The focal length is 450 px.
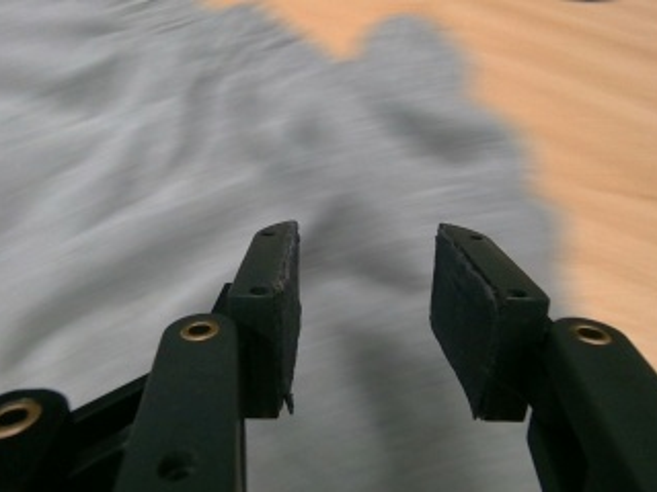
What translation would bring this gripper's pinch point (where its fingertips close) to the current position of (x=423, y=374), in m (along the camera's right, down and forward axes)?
(0.022, 0.034, 0.034)

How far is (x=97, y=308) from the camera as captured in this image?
15.7cm

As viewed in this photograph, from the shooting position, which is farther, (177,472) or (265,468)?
(265,468)

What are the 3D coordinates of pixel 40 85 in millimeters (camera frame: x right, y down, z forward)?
(-147, -82, 225)

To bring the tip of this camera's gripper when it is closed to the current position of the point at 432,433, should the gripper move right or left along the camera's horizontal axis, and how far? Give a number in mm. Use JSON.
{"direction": "right", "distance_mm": 23}

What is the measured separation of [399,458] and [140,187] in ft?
0.474

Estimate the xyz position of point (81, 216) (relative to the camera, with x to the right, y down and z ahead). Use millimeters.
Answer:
(-100, -12, 179)

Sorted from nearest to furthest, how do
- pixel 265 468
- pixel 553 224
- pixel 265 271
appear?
1. pixel 265 271
2. pixel 265 468
3. pixel 553 224

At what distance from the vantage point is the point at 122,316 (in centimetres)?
15.4

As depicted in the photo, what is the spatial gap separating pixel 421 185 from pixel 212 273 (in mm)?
93

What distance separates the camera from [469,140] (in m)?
0.203

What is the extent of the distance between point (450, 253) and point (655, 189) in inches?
5.71

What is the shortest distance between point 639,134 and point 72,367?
0.251 meters

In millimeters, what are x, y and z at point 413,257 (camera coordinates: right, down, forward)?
(33, 4, 170)

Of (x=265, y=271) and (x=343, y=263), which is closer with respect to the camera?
(x=265, y=271)

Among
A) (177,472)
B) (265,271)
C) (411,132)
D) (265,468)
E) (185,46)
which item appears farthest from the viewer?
(185,46)

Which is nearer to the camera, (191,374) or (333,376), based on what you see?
(191,374)

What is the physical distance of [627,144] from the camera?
0.200 metres

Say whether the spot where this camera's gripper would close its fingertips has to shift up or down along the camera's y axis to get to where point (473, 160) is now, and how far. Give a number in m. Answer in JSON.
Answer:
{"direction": "up", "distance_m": 0.046}

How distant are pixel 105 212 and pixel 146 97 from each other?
0.235 ft

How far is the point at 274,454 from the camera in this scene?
0.135 m

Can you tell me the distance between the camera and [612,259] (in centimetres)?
16.8

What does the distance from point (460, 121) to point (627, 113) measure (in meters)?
0.080

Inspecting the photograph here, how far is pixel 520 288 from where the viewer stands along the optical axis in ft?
0.254

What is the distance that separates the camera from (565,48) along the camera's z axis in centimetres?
23.8

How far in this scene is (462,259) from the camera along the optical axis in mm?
91

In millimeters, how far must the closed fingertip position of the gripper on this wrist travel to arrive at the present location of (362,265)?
57
